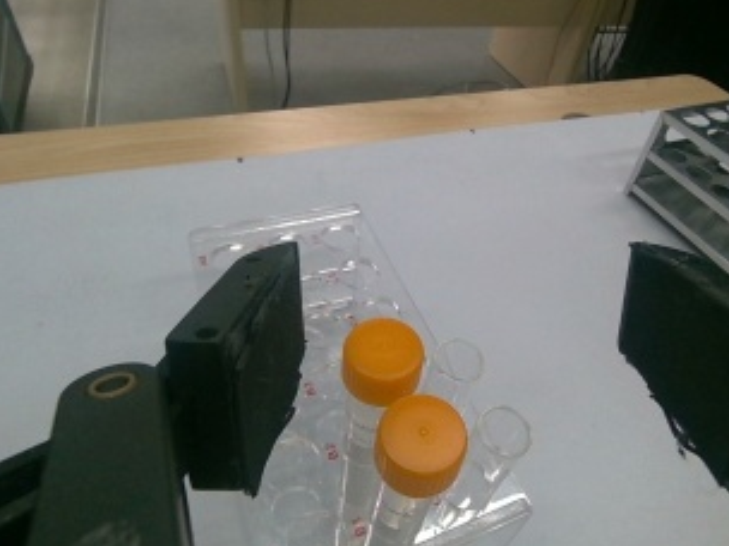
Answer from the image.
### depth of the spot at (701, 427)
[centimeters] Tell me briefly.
The spot at (701, 427) has a depth from the camera of 7.7 cm.

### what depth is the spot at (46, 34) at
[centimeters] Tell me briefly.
Relative to the camera, the spot at (46, 34) sits at a depth of 209.4 cm.

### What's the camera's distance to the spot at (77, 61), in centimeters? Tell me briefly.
Seen from the camera, the spot at (77, 61) lies at a depth of 196.8 cm.

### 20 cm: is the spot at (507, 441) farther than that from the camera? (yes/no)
no

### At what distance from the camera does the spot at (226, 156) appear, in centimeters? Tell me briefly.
The camera is separated from the spot at (226, 156) by 43.3 cm.

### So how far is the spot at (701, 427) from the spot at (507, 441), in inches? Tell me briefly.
The distance from the spot at (701, 427) to the spot at (507, 441) is 2.5 in.

